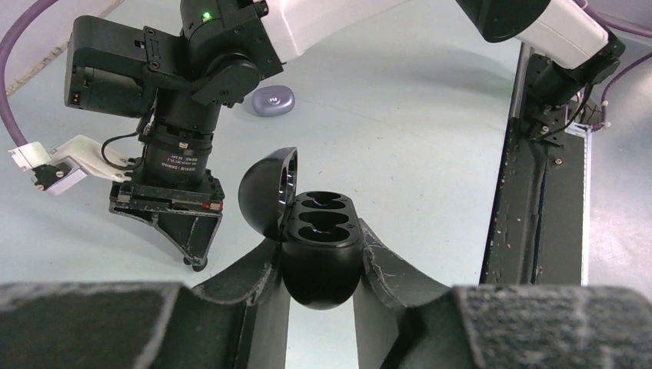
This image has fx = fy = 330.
The straight-line distance between the black case located at <321, 266> and point <495, 58> is 656 millimetres.
The straight-line distance between point <136, 260> and point <93, 46> is 253 millimetres.
The straight-line distance between point <161, 93> and point <585, 15> is 467 millimetres.
The straight-line distance between point <162, 154> and point <524, 312> is 320 millimetres.
Relative to the camera, point <495, 58> sits at a depth of 610 millimetres.
